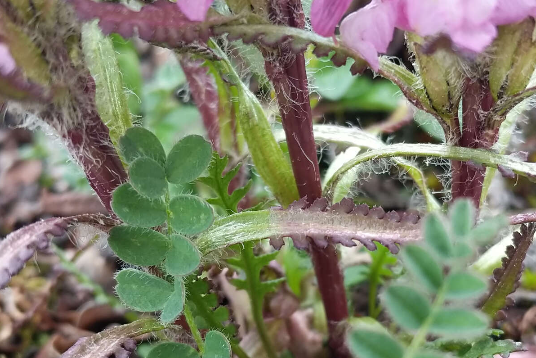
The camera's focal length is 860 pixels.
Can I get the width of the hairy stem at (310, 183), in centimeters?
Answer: Around 0.3 centimetres, I'd say.
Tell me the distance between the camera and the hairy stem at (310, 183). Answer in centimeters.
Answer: Approximately 13.2 centimetres.
